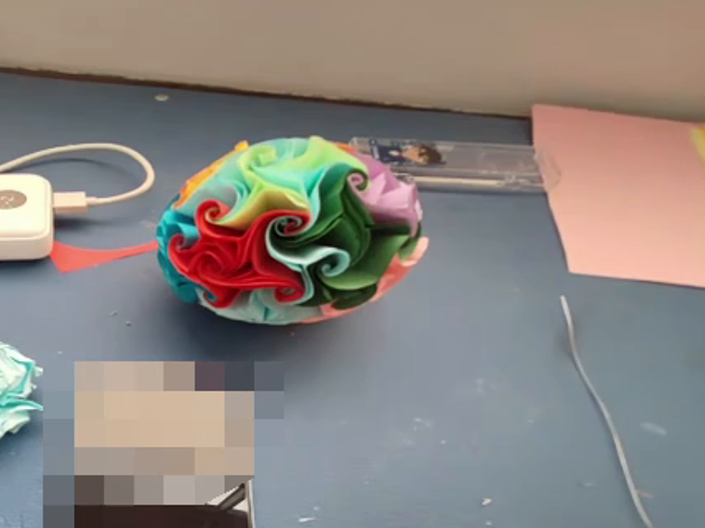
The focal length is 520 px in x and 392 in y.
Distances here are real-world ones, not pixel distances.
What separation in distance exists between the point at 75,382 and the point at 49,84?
0.349 m

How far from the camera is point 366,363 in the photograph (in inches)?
10.81

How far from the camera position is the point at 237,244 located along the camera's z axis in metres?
0.204

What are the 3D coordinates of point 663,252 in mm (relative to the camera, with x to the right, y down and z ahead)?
(166, 2, 421)

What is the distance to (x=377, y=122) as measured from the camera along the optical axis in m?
0.485

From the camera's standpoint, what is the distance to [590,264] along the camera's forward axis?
1.289ft

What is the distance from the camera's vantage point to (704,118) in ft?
1.830

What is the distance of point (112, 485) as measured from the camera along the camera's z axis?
0.167 m

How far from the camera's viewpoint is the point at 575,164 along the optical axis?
478mm

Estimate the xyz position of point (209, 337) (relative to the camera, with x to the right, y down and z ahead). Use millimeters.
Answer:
(-63, 43, 256)

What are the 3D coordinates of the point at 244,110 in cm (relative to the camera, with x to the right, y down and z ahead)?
(-8.4, -15.0, 45.7)

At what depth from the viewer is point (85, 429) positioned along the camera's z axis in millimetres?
183

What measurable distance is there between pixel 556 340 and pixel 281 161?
19.7 cm

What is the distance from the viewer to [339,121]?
1.554 ft
